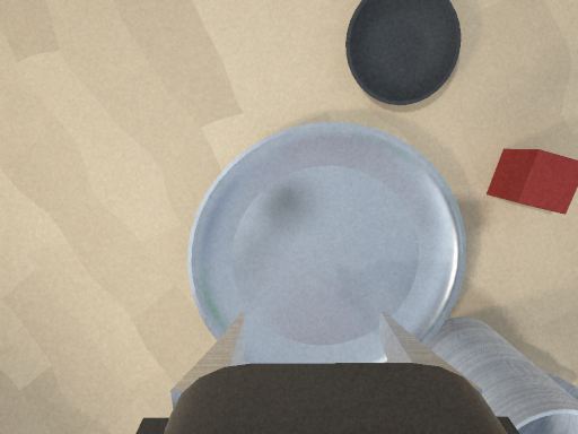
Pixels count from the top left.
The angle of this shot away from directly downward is 12 deg.
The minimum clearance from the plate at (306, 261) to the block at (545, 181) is 1.3 in.
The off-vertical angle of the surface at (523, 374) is 0 deg.
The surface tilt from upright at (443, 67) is 35 deg.
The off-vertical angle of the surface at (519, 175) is 0 deg.
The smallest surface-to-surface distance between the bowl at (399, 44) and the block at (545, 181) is 3.2 in.
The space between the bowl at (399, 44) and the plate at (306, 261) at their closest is 0.8 in.
